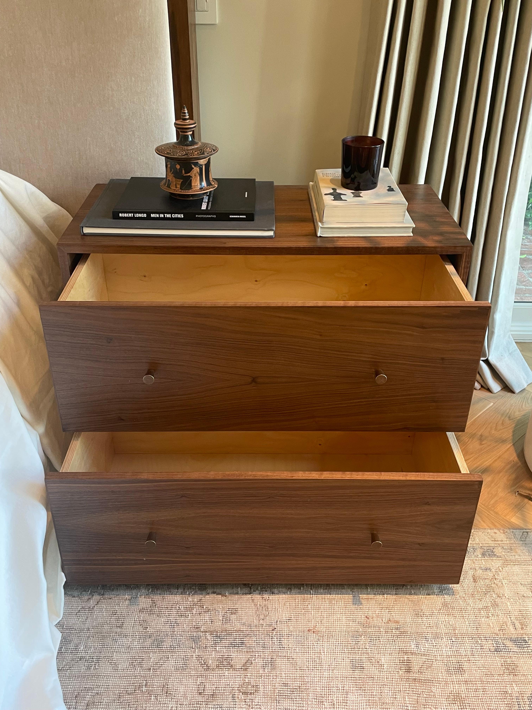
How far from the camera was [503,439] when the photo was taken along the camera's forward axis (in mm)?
1466

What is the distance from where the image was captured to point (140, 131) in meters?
1.28

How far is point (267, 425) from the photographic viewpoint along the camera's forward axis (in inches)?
41.4

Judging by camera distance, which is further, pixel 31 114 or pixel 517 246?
pixel 517 246

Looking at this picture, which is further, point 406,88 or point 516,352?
point 516,352

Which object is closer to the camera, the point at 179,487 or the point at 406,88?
the point at 179,487

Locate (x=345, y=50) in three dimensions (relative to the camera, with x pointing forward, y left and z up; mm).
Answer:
(1438, -191, 732)

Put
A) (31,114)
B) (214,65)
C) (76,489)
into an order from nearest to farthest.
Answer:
(76,489) → (31,114) → (214,65)

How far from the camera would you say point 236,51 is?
1.44 metres

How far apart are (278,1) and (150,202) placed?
25.9 inches

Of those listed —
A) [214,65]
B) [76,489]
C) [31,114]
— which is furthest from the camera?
[214,65]

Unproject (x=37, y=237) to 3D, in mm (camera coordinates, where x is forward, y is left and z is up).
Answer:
(1197, 459, 235)

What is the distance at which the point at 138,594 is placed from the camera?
1.09 meters

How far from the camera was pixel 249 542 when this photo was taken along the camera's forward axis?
101cm

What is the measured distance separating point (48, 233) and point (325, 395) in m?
0.66

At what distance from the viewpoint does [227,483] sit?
94 centimetres

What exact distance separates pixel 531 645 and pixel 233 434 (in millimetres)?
698

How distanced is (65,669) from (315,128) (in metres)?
1.31

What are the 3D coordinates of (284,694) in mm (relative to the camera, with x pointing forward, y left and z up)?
(941, -29, -536)

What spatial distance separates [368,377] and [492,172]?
0.74m

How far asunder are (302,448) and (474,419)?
19.1 inches

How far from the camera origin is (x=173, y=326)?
924 millimetres

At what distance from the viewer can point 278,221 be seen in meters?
1.12
